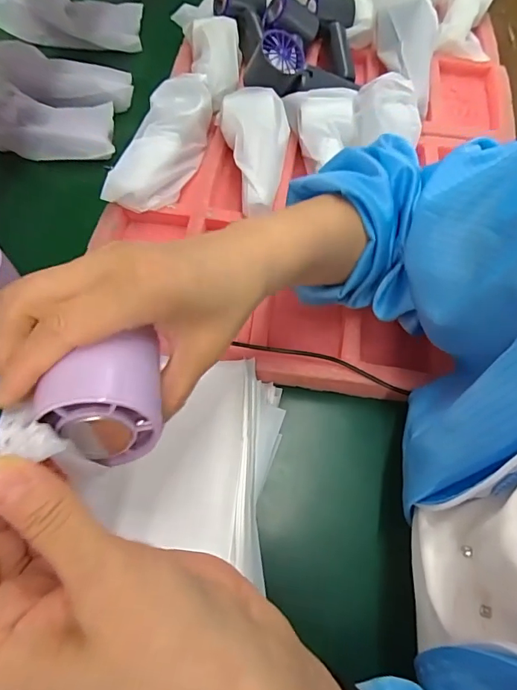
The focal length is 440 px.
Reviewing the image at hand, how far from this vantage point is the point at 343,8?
1.890 feet

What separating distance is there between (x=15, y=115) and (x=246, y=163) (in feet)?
0.881

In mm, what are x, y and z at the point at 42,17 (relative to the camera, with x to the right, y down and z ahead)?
(-285, -434, 579)

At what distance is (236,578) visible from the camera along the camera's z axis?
184 millimetres

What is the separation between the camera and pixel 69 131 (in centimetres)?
50.5

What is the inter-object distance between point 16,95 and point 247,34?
0.280m

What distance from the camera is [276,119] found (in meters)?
0.477

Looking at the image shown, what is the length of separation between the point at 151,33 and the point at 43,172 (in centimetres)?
68.9

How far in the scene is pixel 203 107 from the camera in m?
0.471

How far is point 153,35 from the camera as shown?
100.6 centimetres

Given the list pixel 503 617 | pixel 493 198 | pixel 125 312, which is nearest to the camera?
pixel 125 312

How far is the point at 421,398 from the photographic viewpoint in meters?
0.352

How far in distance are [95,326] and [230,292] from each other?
69mm

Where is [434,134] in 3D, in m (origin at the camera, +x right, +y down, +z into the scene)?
(0.212, -0.254, 0.529)

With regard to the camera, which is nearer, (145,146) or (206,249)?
(206,249)

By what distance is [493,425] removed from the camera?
0.728 feet

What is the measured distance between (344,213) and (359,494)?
0.788 ft

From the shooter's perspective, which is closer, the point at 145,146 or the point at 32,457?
the point at 32,457

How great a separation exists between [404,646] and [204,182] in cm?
45.5

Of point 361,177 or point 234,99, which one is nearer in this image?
point 361,177

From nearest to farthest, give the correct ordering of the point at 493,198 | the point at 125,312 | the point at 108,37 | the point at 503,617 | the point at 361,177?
1. the point at 125,312
2. the point at 503,617
3. the point at 493,198
4. the point at 361,177
5. the point at 108,37

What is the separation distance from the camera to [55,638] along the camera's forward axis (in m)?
0.142

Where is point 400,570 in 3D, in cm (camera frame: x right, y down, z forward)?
(11.5, 18.1, 36.1)
